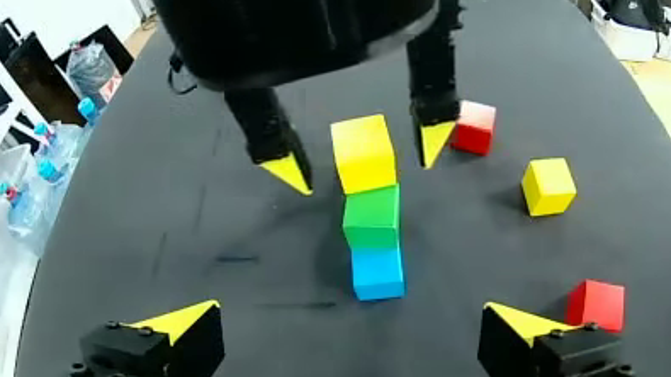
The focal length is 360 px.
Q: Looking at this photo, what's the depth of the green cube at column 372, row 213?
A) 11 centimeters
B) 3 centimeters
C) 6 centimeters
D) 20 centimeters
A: D
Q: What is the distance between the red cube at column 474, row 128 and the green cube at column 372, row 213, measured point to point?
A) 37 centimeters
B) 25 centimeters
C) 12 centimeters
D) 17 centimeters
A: C
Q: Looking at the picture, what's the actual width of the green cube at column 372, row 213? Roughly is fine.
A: 3 centimeters.
